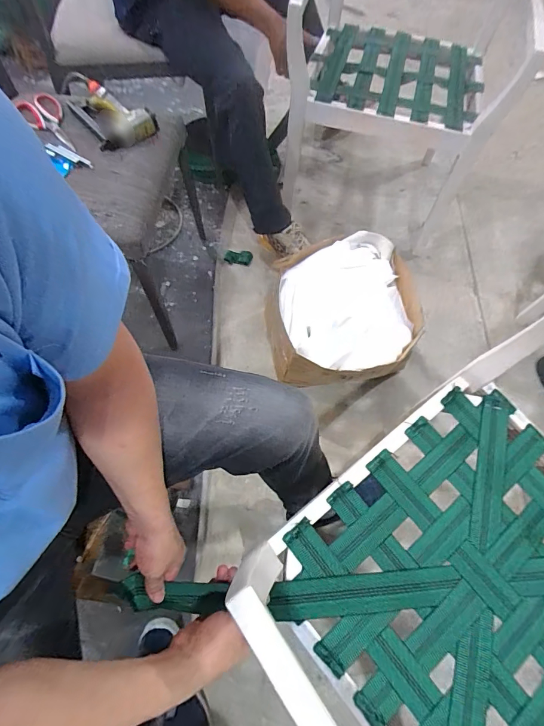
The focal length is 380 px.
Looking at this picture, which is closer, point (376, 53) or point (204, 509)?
point (204, 509)

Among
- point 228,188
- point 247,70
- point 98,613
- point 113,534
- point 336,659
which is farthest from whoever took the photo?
point 228,188

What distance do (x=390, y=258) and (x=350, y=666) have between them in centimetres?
91.3

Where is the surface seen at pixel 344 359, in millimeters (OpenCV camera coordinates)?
(174, -9, 916)

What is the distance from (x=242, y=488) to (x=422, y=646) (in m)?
0.560

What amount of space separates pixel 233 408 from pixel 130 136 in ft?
2.412

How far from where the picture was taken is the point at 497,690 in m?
0.495

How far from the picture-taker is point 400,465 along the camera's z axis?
2.001 ft

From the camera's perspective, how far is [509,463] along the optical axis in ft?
2.046

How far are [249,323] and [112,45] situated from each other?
881 mm

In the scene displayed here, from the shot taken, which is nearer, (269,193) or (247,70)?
(247,70)

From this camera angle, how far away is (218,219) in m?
1.431

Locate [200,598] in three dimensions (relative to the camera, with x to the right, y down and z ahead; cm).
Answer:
(-10.0, 33.1, 53.3)

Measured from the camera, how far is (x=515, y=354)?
23.72 inches

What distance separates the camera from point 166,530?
501 mm

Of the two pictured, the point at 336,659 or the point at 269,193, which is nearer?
the point at 336,659

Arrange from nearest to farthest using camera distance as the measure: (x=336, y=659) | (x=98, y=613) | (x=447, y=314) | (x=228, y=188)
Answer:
(x=336, y=659)
(x=98, y=613)
(x=447, y=314)
(x=228, y=188)

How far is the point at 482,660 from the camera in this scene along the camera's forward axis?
508 mm

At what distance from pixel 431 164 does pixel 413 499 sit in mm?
1416

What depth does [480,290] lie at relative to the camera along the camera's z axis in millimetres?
1349

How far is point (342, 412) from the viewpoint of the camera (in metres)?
1.091

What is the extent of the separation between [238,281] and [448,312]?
2.356 ft

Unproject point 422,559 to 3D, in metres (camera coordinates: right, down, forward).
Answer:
(0.220, 0.287, 0.554)
